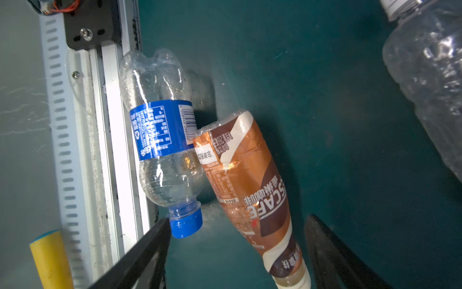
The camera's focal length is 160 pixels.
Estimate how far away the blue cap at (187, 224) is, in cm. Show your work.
Real size: about 1.5 cm
Edges: (184, 217), (191, 234)
Size in the image = sqrt((191 - 184)^2 + (234 - 217)^2) = 18 px
Distance from the camera = focal length * real size / size in the image = 160 * 1.5 / 18 = 13.3 cm
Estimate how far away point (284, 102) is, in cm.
17.1
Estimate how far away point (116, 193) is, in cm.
20.5
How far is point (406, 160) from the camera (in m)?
0.154
